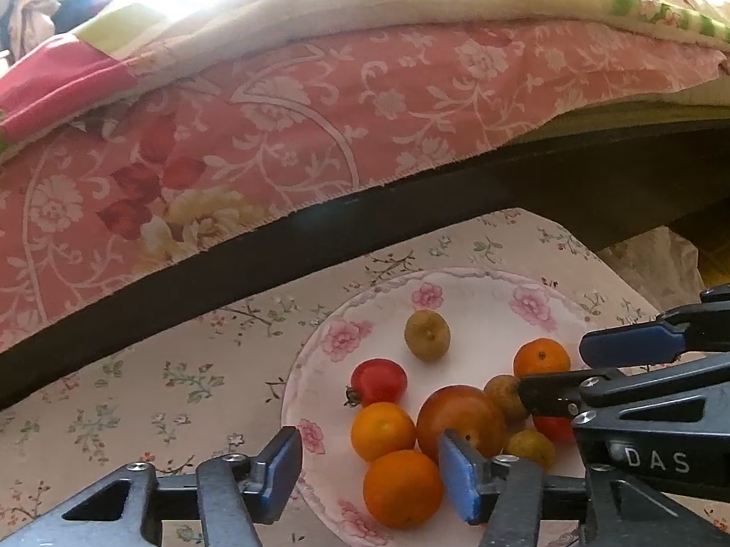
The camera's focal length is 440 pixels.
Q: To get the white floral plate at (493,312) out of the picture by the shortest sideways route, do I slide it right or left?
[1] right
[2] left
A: [1] right
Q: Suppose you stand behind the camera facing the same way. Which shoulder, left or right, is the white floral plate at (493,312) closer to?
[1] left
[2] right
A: [2] right
